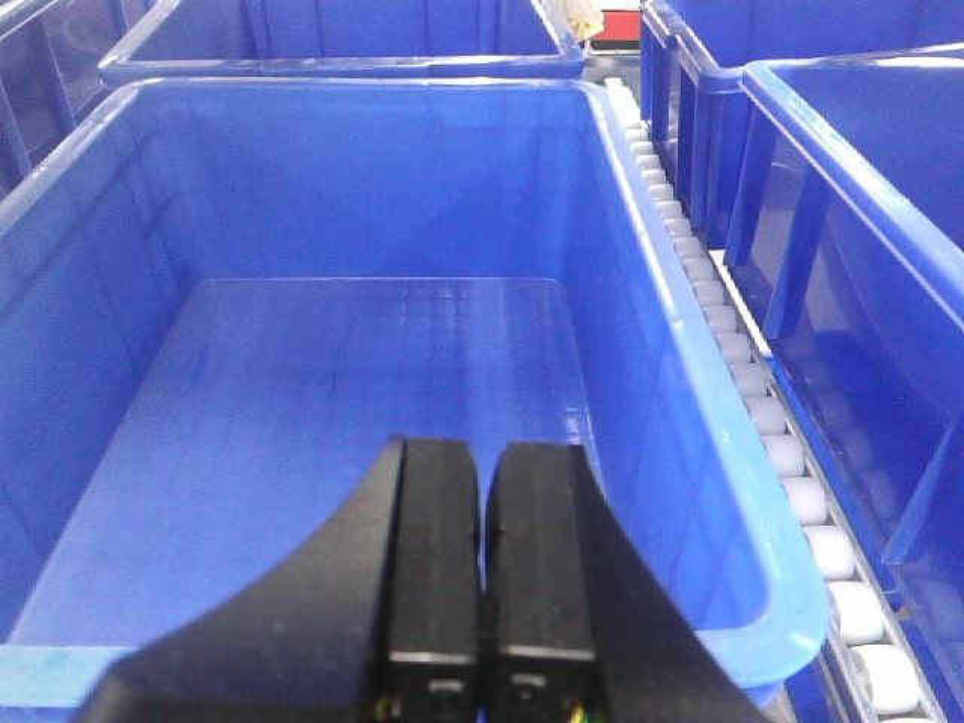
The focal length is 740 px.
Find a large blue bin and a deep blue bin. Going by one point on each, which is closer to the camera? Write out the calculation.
Large blue bin: pixel (369, 38), depth ~ 97.0 cm
Deep blue bin: pixel (54, 41), depth ~ 70.2 cm
Comparison: 70.2 < 97.0
Answer: deep blue bin
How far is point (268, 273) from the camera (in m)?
0.576
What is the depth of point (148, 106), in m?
0.487
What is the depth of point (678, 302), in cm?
29.5
